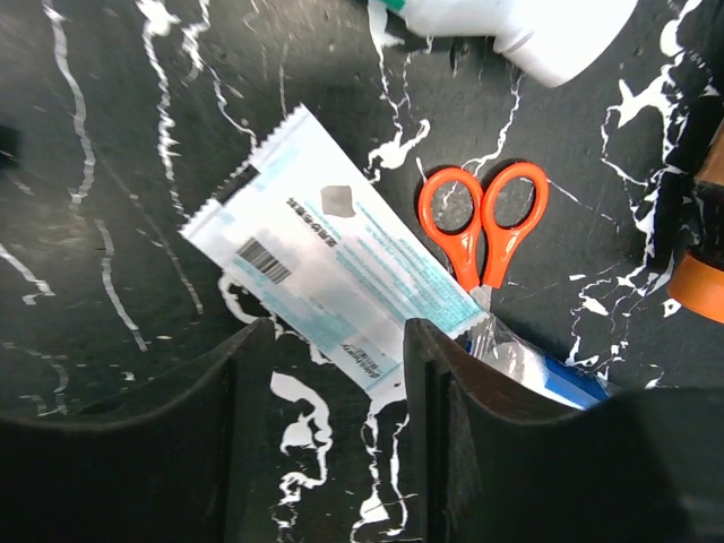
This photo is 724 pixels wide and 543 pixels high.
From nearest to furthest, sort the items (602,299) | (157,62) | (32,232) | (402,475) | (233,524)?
(233,524), (157,62), (32,232), (602,299), (402,475)

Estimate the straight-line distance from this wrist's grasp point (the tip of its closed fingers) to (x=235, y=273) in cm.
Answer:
4.4

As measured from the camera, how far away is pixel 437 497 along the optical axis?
0.09 meters

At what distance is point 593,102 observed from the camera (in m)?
0.14

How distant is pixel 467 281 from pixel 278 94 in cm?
9.2

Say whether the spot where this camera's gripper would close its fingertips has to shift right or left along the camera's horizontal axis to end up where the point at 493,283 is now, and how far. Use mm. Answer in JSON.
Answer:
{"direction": "right", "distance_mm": 57}

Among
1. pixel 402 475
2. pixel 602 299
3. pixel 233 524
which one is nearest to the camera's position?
pixel 233 524

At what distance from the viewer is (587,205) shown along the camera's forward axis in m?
0.16

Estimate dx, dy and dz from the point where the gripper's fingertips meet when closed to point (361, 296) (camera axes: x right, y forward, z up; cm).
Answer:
(0.8, 1.9, 0.9)

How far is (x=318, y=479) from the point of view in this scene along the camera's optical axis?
0.21 metres

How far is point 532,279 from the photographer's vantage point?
170mm

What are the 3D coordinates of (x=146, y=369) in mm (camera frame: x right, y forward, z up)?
(-88, 179, -38)

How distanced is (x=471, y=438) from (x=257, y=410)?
7.3 centimetres

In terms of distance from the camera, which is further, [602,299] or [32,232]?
[602,299]

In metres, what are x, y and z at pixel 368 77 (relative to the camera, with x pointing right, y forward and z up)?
(0.002, 0.138, 0.062)

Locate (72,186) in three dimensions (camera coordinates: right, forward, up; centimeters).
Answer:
(-9.7, 14.7, 3.0)

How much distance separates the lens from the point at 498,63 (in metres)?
0.14

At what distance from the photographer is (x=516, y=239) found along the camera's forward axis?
0.524 feet

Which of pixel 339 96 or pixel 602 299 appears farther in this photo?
pixel 602 299

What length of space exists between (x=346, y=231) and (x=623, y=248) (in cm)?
10.4

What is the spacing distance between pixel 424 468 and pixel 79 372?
148mm

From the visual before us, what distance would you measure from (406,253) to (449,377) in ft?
0.25

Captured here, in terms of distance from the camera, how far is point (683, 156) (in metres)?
0.15

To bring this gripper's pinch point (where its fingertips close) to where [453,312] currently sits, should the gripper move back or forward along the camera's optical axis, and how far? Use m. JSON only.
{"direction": "forward", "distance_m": 0.021}

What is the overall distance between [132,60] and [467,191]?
0.11 m

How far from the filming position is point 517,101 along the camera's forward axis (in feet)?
0.47

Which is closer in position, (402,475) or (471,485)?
(471,485)
